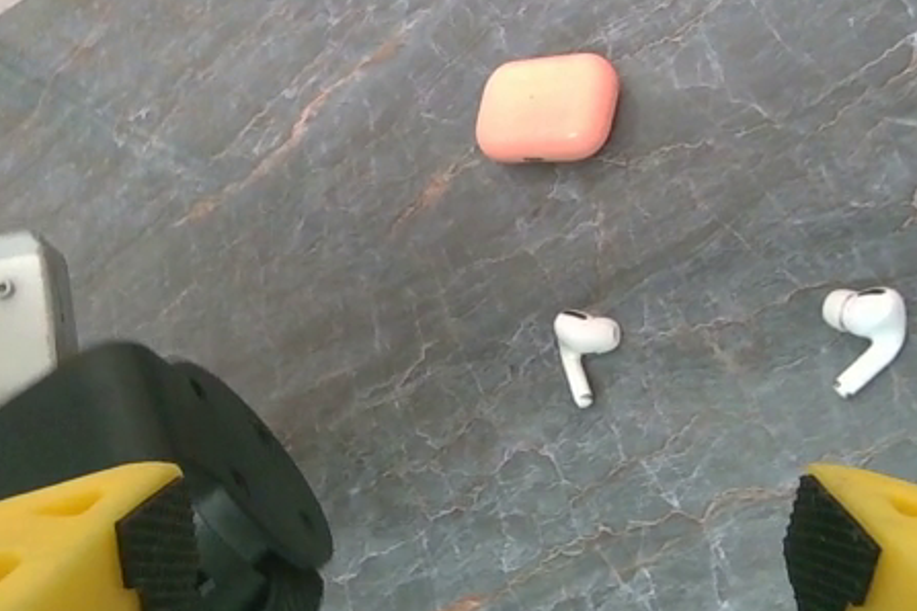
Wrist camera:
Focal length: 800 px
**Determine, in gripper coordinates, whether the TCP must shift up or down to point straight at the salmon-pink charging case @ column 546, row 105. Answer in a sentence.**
Shift down.

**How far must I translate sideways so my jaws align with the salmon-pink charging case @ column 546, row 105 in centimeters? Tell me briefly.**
2.2 centimetres to the right, roughly.

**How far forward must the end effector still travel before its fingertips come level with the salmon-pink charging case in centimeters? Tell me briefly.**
23.1 centimetres from the fingertips.

